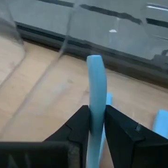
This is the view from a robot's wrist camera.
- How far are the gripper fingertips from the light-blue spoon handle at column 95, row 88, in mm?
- 24mm
